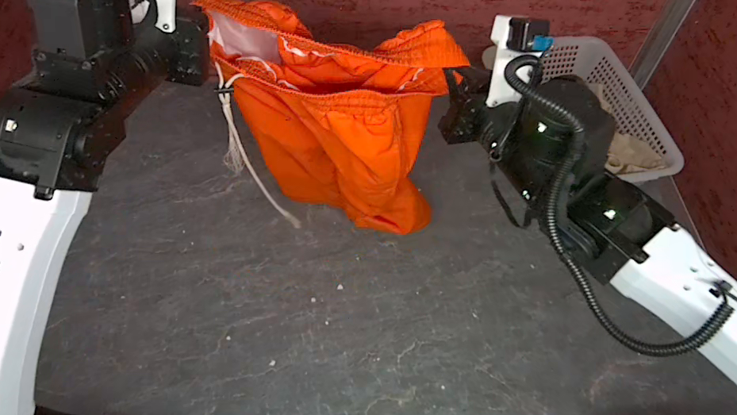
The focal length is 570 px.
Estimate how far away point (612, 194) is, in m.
0.513
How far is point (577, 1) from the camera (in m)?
1.119
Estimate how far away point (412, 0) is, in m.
1.102
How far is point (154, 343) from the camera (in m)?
0.879
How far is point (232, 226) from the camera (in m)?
1.017
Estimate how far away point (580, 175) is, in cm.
50.1
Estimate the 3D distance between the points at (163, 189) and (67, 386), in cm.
35.5
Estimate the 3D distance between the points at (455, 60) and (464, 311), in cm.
46.4
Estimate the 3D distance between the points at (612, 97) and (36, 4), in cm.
105.5
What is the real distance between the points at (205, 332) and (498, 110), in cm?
58.1
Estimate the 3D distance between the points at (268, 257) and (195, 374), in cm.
21.4
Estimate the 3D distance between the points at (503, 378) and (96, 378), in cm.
60.1
